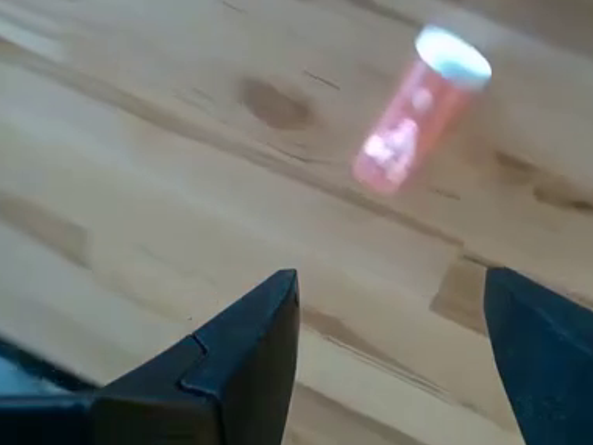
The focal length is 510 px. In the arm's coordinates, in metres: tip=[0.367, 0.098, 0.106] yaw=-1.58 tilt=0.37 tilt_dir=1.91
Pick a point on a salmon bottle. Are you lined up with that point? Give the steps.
Salmon bottle: pixel (447, 75)
Going straight down, the gripper lands at: (474, 128)
Gap right in the image ≈ -0.012 m
Gap up in the image ≈ 0.020 m
Image right, in the arm's axes = (cos(yaw), sin(yaw)) = (cos(-1.58), sin(-1.58)) = (-0.009, -1.000)
Image up, in the arm's axes = (-sin(yaw), cos(yaw)) = (1.000, -0.009)
Move = gap right * image right + gap up * image up = -0.012 * (-0.009, -1.000) + 0.020 * (1.000, -0.009) = (0.020, 0.012) m
New position = tip + move = (0.367, 0.098) + (0.020, 0.012) = (0.387, 0.110) m
Length of the move = sqrt(0.020^2 + 0.012^2) = 0.023 m
Lined up (within 0.02 m)? 0.023 >= 0.02, so no
